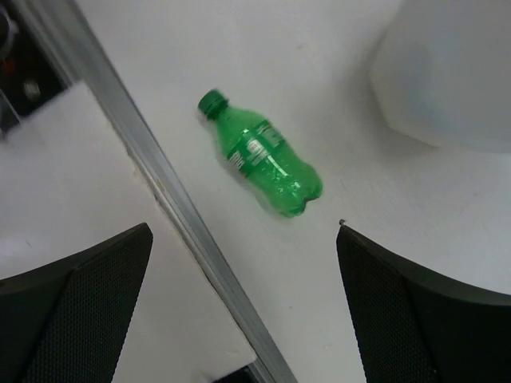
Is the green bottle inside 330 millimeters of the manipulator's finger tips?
Yes
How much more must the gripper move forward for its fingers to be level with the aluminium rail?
Roughly 166 millimeters
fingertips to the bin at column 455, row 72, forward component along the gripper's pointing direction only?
Roughly 83 millimeters
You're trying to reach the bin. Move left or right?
Right
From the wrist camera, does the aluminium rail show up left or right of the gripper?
Left
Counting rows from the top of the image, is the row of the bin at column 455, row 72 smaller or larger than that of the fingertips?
Smaller
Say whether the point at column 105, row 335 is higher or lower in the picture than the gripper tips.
Lower
